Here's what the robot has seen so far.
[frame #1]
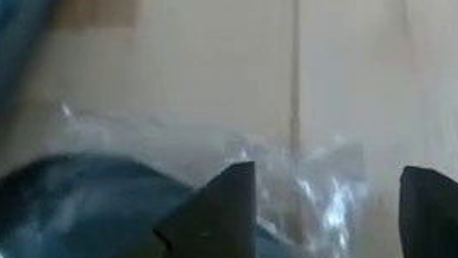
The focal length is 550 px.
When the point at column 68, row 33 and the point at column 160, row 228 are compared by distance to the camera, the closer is the point at column 160, row 228.
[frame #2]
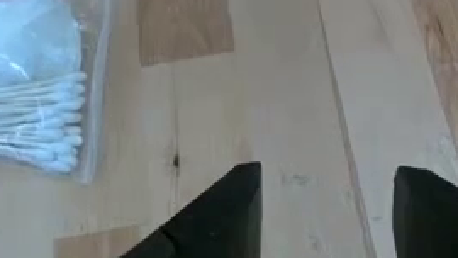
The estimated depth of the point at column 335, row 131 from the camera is 242 mm.
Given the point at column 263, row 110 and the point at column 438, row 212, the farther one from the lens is the point at column 263, row 110.
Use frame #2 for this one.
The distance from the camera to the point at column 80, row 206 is 248 mm.
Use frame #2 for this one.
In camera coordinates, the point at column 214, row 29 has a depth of 267 mm.
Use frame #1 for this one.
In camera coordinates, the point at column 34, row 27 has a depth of 136 mm.
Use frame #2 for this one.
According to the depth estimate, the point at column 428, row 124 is 237 mm from the camera.
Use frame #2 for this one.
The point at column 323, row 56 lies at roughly 255 mm from the camera.
